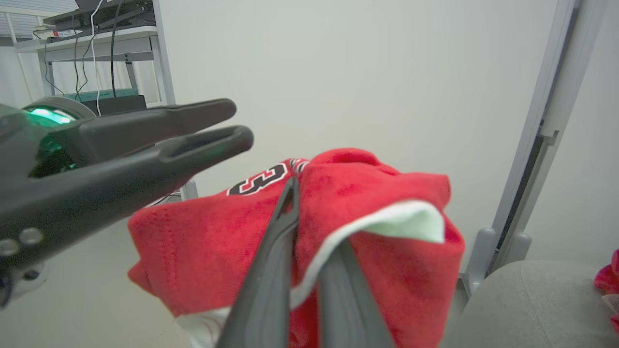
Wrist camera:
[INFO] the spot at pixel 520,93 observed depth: 47.6cm
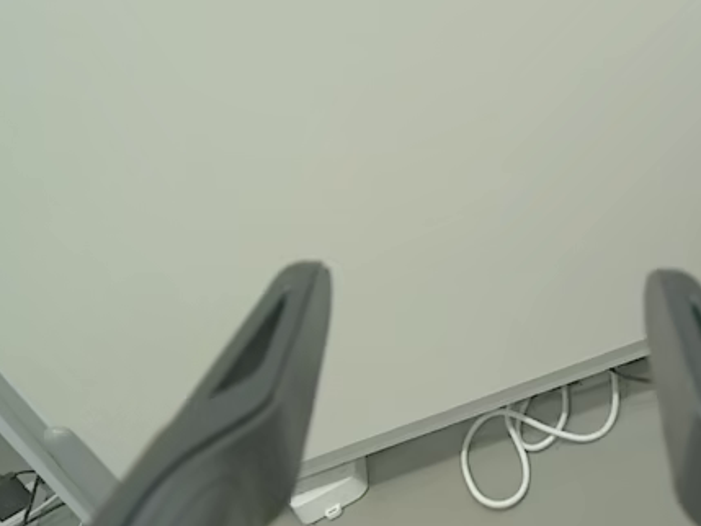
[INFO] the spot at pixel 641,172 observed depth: 71.7cm
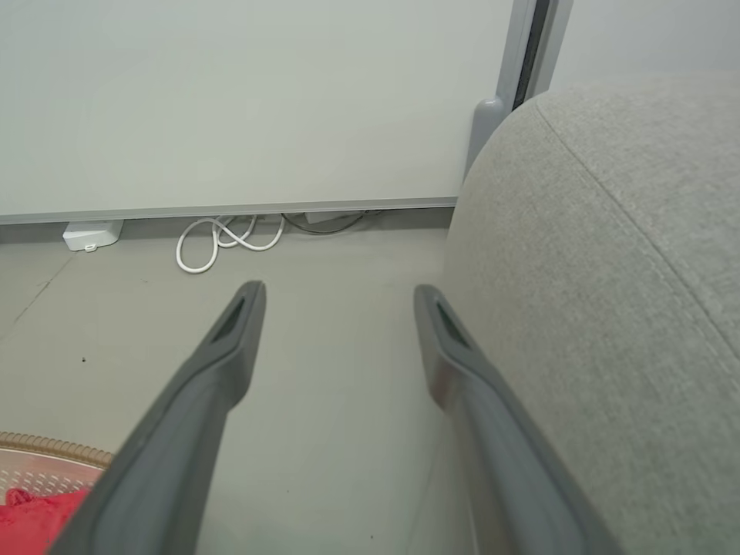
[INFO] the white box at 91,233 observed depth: 67.2cm
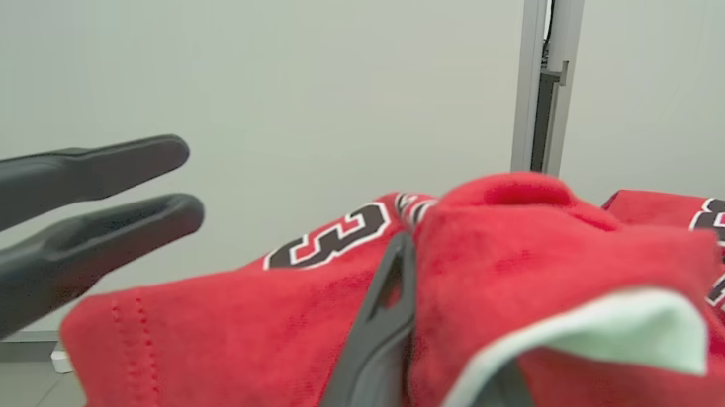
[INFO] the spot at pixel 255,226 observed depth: 76.3cm
